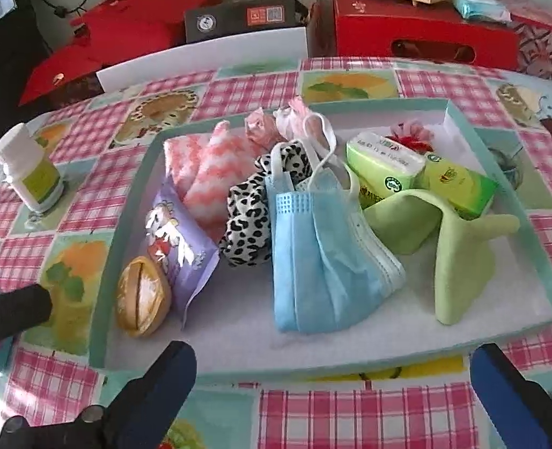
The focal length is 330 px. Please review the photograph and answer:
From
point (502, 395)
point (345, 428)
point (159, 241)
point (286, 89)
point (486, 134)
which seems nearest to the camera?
point (502, 395)

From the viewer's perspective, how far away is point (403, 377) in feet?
0.526

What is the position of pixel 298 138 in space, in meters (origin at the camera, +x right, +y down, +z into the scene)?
(0.013, -0.055, 0.208)

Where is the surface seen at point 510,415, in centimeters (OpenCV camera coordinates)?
(6.1, 5.1, 6.1)

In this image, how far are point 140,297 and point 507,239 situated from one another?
0.257 metres

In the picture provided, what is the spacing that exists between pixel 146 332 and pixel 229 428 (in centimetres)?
7.8

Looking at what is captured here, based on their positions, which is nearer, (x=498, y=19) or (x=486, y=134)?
(x=486, y=134)

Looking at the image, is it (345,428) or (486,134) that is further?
(486,134)

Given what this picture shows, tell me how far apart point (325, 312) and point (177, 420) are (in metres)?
0.113

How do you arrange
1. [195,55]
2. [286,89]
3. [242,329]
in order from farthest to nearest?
[195,55], [286,89], [242,329]

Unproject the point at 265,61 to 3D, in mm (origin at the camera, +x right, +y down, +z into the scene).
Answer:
(-23, -236, 438)

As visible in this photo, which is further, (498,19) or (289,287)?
(498,19)

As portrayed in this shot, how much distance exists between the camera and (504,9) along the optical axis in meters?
0.391

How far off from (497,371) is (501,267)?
0.143m

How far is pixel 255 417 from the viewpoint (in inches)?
6.38

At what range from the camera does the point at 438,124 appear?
290 millimetres

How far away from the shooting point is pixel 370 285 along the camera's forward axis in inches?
6.88

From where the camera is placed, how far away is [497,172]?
0.684ft

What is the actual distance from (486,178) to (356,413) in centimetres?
18.6

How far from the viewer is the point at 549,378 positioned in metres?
0.131

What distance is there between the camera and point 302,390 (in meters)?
0.168

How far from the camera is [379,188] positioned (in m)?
0.188

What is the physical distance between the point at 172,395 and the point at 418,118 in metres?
0.308
